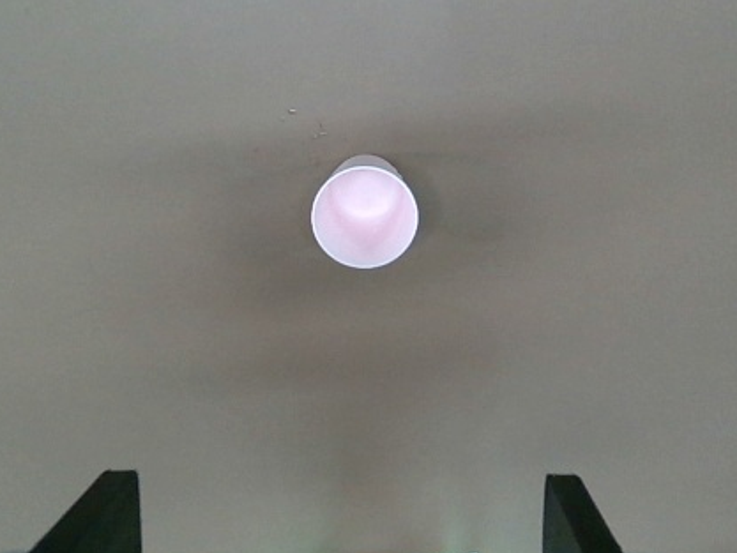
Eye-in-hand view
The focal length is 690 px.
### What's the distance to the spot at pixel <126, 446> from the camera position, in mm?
664 millimetres

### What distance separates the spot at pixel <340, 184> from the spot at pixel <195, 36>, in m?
0.158 metres

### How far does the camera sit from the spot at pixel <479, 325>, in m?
0.615 metres

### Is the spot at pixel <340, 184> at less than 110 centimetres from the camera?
yes

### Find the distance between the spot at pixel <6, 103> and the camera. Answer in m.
0.533 metres

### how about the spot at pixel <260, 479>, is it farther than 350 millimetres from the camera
yes

